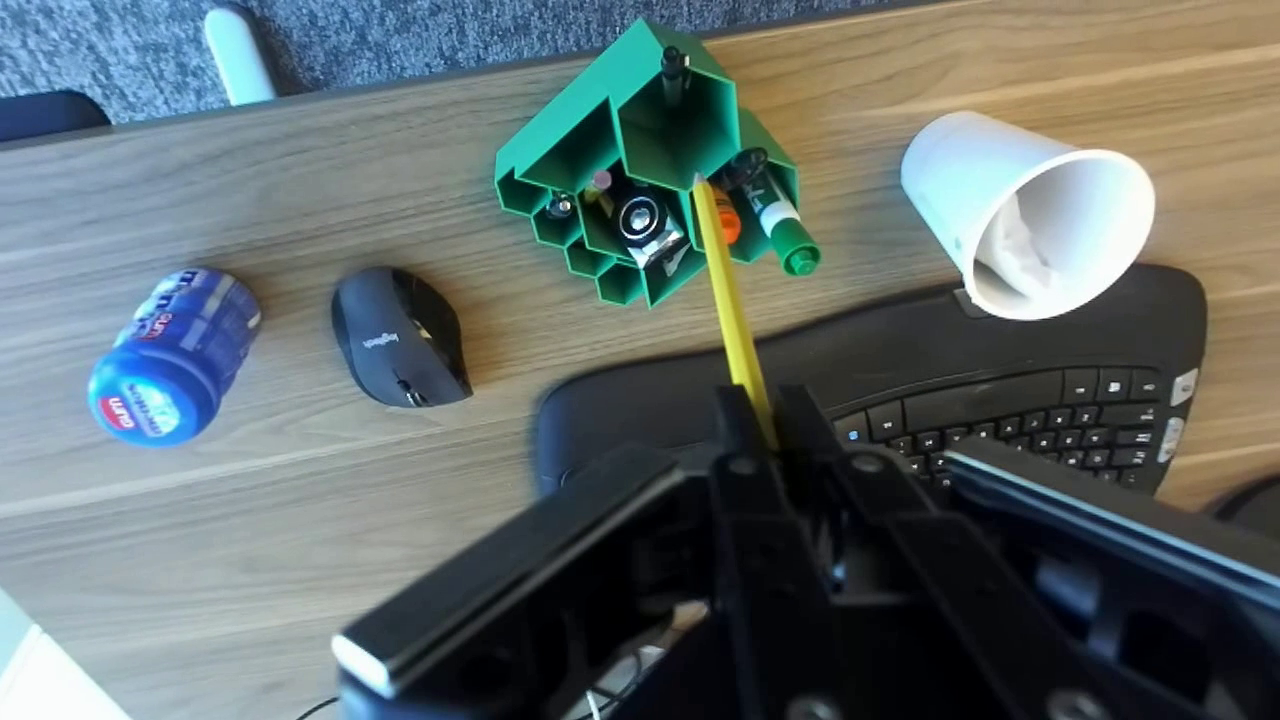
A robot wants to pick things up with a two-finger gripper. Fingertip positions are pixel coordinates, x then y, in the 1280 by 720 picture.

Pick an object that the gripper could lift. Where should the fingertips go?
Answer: [[333, 350], [470, 320]]

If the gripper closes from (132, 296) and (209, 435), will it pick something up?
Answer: Yes

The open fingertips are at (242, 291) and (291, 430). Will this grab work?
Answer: No

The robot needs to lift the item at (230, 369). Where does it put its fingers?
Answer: [[90, 332], [245, 406]]

